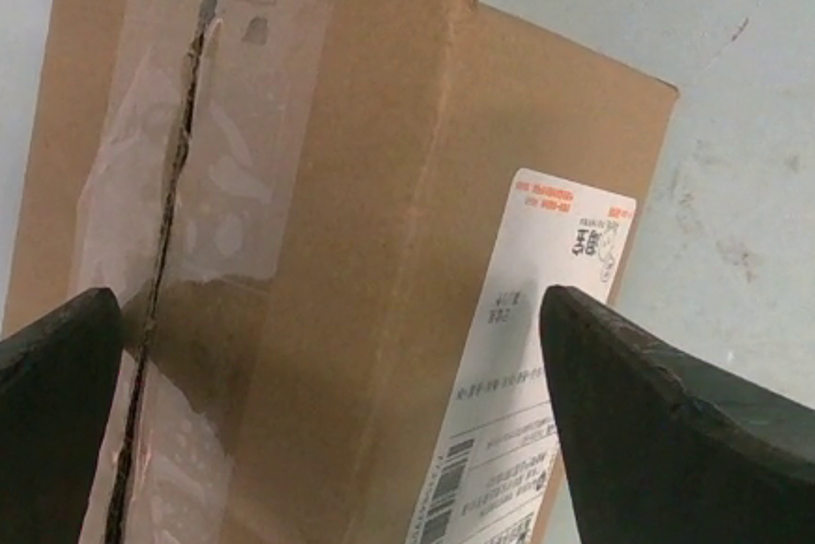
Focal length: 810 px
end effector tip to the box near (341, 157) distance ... 0.035m.
